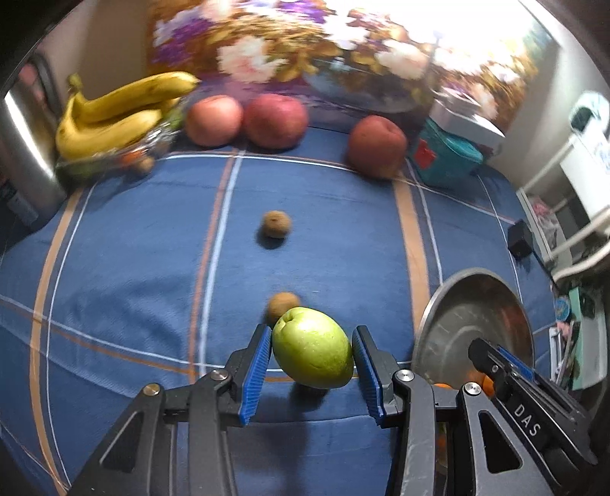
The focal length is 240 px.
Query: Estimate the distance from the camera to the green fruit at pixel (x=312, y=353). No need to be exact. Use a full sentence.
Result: The depth of the green fruit at pixel (x=312, y=353) is 100 mm.
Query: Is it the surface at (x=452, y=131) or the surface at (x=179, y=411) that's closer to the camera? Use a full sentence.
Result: Between the surface at (x=452, y=131) and the surface at (x=179, y=411), the one closer to the camera is the surface at (x=179, y=411).
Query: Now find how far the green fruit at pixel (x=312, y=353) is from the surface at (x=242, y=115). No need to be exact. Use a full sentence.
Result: The surface at (x=242, y=115) and the green fruit at pixel (x=312, y=353) are 272 mm apart.
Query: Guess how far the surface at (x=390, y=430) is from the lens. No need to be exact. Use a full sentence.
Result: The image puts the surface at (x=390, y=430) at a depth of 164 mm.
